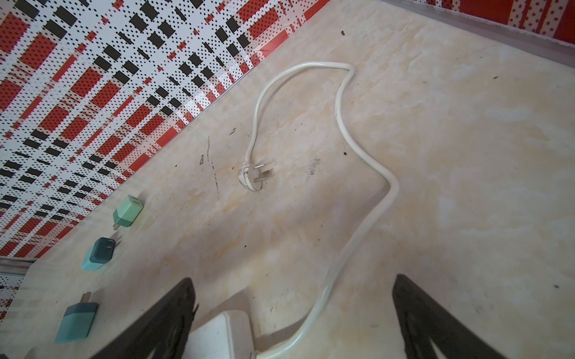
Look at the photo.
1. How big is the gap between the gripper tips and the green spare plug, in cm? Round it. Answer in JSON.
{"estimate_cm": 42}
